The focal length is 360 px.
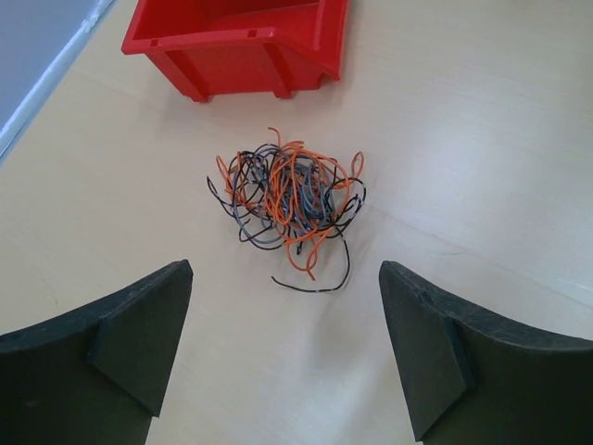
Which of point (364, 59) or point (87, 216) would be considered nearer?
point (364, 59)

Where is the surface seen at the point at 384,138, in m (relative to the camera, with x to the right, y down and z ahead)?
(0.069, -0.073, 0.296)

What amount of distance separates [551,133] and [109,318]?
298mm

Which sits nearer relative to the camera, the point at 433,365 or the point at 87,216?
the point at 433,365

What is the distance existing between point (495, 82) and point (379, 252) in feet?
0.535

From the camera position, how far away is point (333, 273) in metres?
0.276

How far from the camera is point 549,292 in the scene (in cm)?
23.1

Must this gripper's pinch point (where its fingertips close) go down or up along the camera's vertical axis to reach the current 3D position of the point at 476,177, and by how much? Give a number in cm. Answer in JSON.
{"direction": "up", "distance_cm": 5.3}

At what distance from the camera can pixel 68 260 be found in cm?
35.8

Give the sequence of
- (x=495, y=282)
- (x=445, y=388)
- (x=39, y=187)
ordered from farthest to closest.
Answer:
1. (x=39, y=187)
2. (x=495, y=282)
3. (x=445, y=388)

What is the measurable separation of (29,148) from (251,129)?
290mm

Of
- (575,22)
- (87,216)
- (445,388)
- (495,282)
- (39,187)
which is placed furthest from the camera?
(39,187)

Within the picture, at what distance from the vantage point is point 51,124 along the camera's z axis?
1.399 feet

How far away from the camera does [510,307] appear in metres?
0.235

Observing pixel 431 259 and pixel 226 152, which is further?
pixel 226 152

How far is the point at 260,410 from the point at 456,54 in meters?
0.321

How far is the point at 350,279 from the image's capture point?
0.271m

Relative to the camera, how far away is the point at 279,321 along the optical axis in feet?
0.910

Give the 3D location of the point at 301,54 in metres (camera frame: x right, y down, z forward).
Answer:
(0.002, -0.132, 0.275)

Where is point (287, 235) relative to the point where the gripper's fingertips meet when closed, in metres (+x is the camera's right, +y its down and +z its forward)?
(-0.003, -0.010, 0.138)

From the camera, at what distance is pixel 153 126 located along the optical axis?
375 millimetres

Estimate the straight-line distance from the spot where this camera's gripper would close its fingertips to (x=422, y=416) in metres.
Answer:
0.072

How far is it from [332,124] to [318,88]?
0.040 metres

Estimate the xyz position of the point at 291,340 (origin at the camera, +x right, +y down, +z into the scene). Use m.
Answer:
(-0.006, 0.084, 0.271)

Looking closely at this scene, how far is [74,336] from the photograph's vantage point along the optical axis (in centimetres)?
7.5

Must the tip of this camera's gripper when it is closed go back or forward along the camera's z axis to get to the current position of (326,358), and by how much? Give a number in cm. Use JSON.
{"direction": "forward", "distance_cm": 11.0}

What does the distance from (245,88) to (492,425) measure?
334 mm
